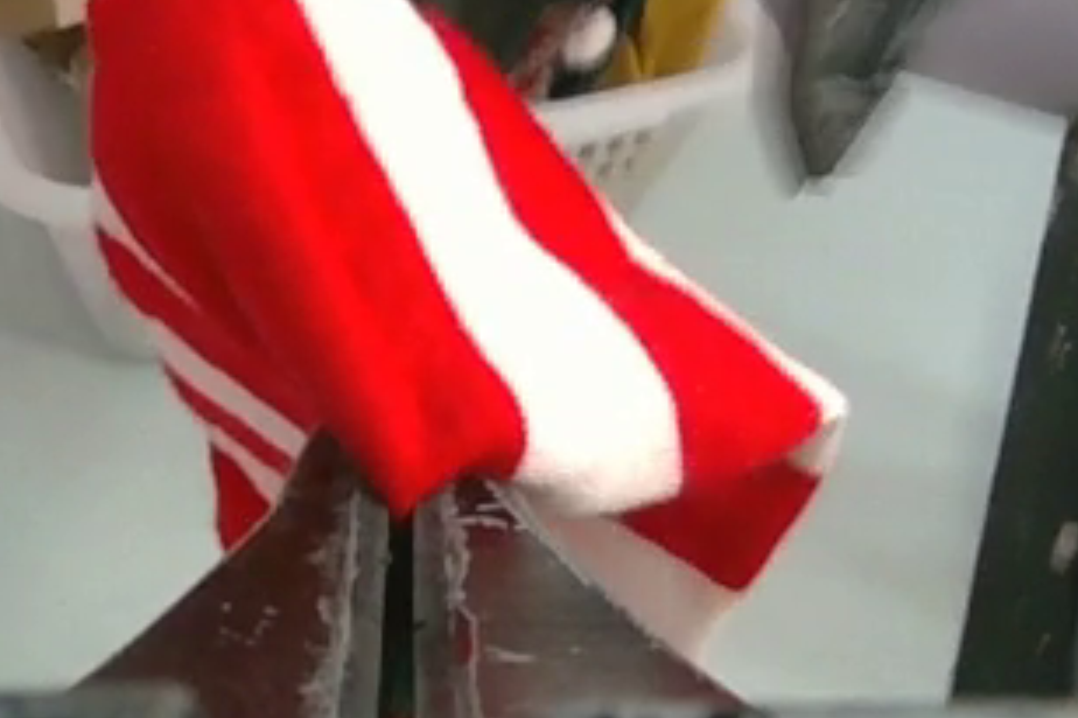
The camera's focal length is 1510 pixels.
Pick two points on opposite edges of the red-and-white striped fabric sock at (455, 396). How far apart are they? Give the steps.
True size ≈ 8.5 cm
Opposite edges: (95, 54), (704, 633)
Size in pixels = √((704 − 95)² + (633 − 54)²) = 840 px
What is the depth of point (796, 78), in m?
0.145
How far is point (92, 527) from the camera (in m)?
0.457
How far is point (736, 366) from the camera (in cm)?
13.8
